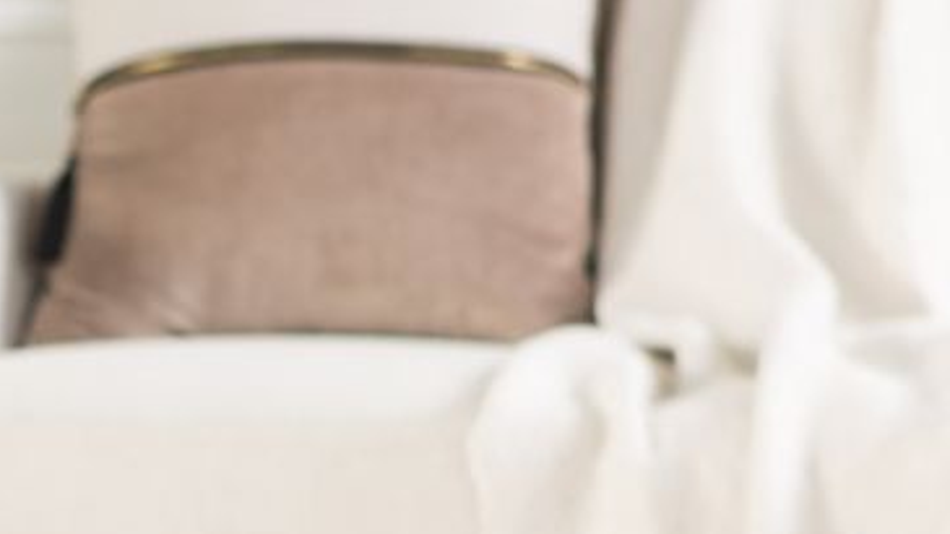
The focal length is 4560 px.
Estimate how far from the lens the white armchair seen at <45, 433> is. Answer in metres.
approx. 3.861 m
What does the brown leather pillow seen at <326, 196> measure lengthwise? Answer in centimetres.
approx. 48.5 cm
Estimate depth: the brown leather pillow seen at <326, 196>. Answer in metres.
approx. 4.224 m
